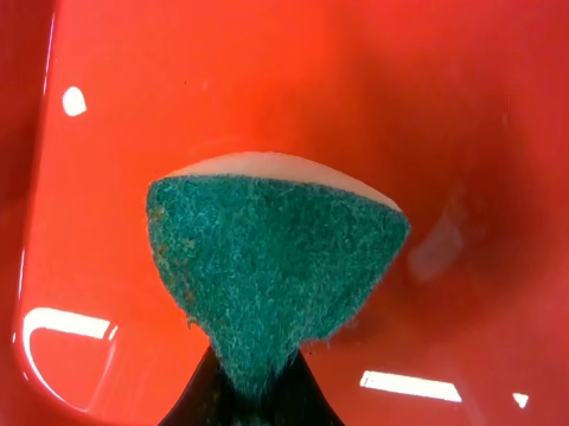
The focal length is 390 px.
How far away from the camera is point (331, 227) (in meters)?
0.074

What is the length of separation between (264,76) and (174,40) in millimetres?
29

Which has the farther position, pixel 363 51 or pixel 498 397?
pixel 498 397

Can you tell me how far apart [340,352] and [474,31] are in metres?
0.116

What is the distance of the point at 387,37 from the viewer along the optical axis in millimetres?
119

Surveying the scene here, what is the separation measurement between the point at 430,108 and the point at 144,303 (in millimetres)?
115

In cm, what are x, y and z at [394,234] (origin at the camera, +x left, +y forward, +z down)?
(-2.3, 8.2, 0.5)

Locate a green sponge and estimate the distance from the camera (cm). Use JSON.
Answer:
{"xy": [273, 260], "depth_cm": 7.0}

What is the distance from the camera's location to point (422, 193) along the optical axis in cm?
13.2

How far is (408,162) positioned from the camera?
0.423 ft

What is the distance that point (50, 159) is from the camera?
4.49 inches

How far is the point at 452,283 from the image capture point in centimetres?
14.2

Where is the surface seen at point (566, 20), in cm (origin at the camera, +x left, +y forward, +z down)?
(-8.6, 12.4, -5.9)

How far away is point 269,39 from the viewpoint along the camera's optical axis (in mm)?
115

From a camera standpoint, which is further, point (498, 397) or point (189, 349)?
point (498, 397)

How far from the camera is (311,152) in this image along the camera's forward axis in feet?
0.407

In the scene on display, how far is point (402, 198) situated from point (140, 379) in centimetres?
11.3
